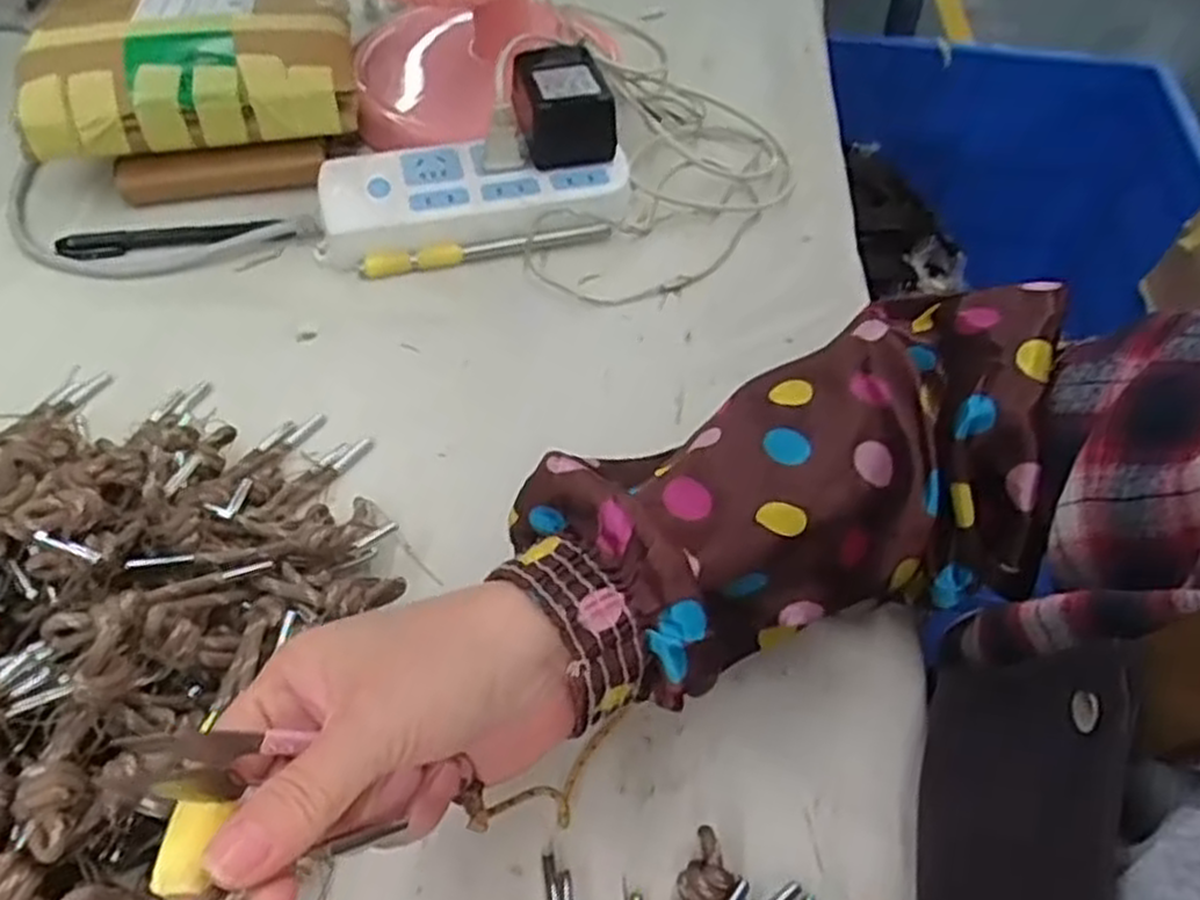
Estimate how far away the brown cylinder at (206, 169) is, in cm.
53.6
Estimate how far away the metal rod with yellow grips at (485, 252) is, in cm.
51.1
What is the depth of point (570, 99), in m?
0.51
